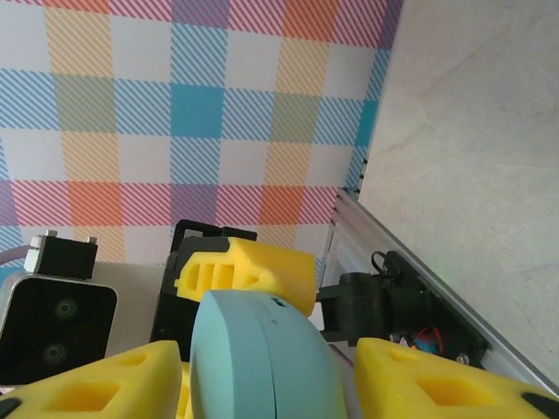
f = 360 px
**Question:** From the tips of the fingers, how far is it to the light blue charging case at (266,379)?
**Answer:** 2.6 centimeters

